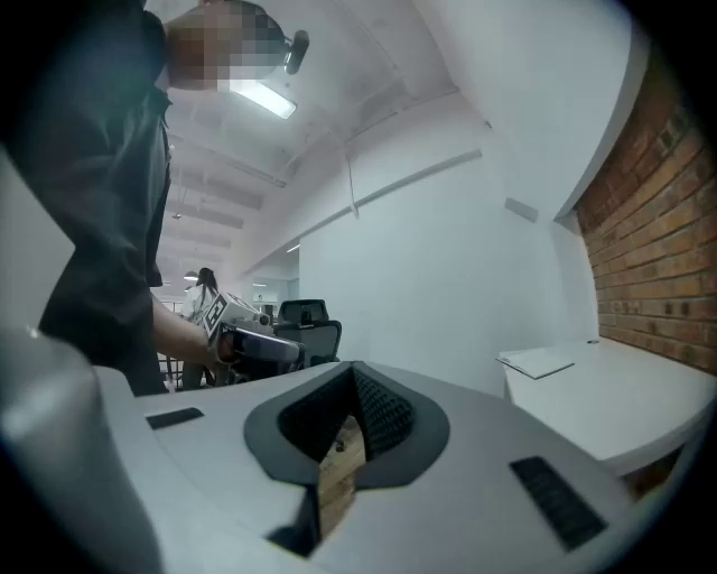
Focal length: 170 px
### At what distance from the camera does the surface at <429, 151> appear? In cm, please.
118.1 centimeters

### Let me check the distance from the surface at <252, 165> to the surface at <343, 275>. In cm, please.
235.5 centimeters

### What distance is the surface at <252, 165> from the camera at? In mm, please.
2105 millimeters

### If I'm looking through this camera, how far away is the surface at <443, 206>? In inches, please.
45.8 inches

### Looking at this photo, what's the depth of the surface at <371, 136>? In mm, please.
1621 millimeters

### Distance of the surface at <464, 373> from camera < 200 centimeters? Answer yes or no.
Yes

